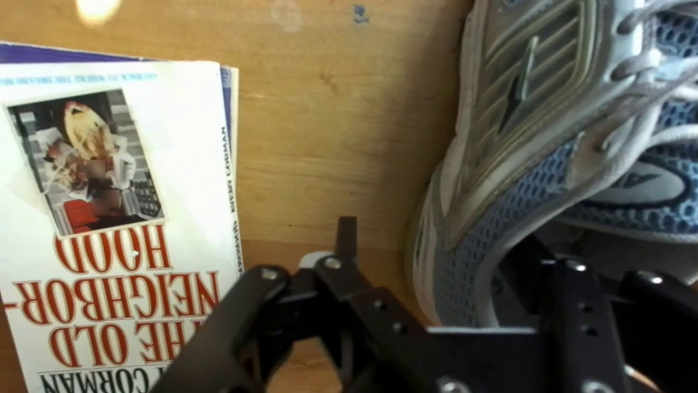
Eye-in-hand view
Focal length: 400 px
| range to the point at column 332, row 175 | 22 centimetres. |
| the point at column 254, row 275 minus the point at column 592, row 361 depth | 4 centimetres. |
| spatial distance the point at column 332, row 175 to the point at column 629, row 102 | 14 centimetres. |
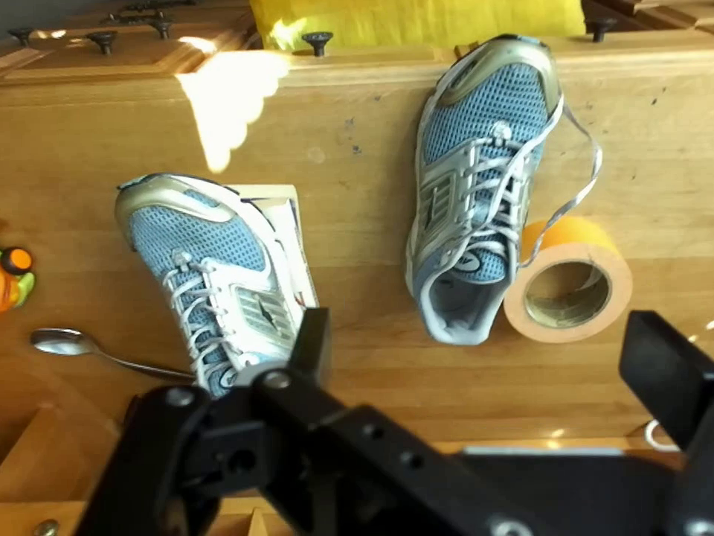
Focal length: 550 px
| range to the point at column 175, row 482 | 9 centimetres. |
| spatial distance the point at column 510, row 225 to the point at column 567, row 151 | 12 centimetres. |
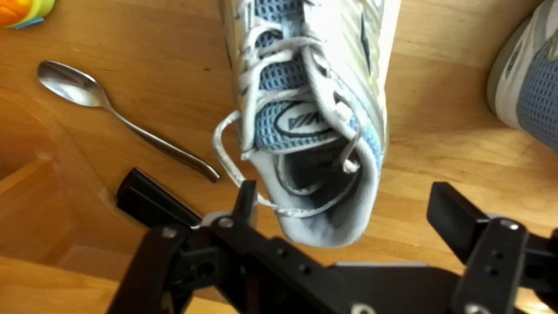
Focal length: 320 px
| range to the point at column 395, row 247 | 38 centimetres. |
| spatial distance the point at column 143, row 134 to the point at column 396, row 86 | 26 centimetres. |
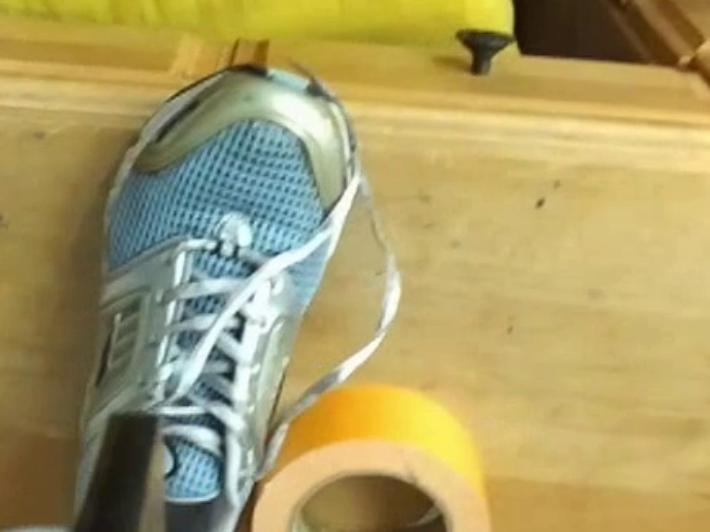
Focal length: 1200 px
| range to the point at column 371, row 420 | 58 centimetres. |
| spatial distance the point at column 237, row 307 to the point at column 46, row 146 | 13 centimetres. |
